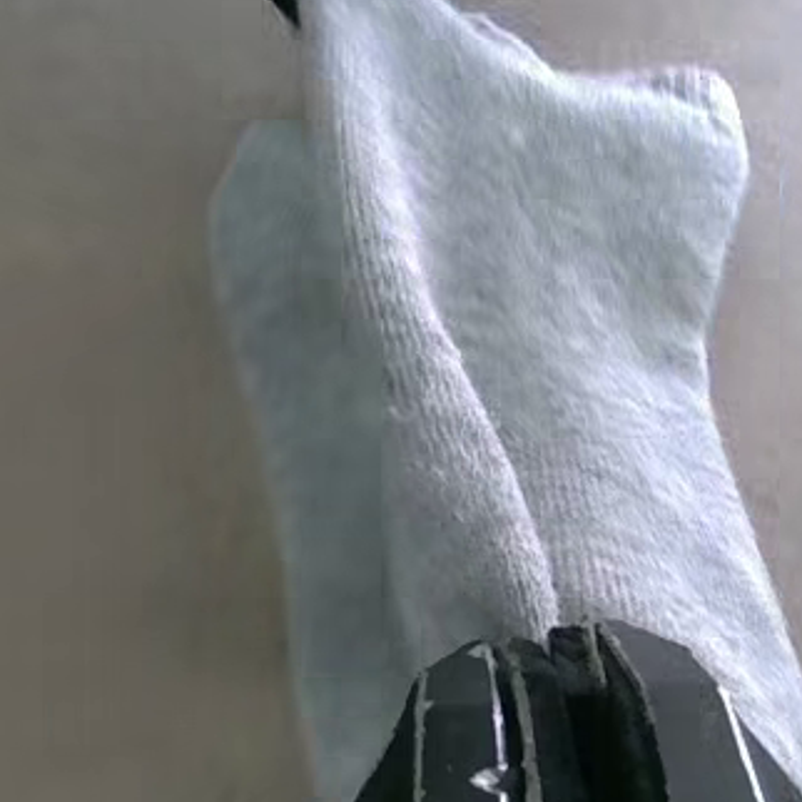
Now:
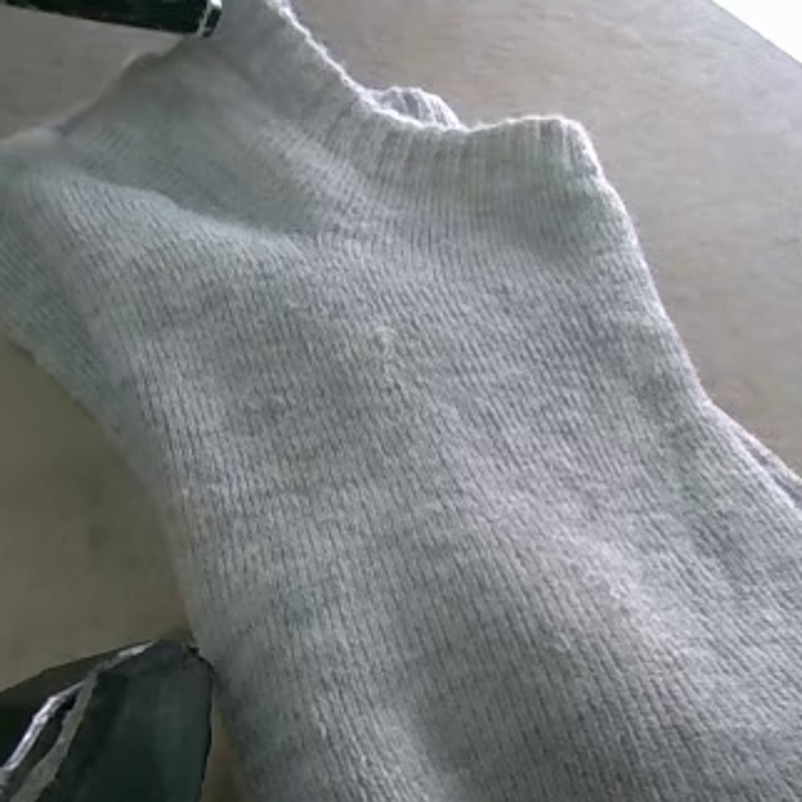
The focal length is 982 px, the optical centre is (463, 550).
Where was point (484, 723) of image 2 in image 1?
hidden
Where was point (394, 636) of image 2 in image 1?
hidden
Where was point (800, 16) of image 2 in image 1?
out of view
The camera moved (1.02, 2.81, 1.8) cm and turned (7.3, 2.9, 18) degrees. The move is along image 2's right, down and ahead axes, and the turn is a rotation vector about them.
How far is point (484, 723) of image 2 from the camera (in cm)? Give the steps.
Same point in image 1: hidden, so can't triangulate
Depth ~ 9.8 cm
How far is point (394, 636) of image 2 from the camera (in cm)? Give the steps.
Same point in image 1: hidden, so can't triangulate
Depth ~ 10.3 cm
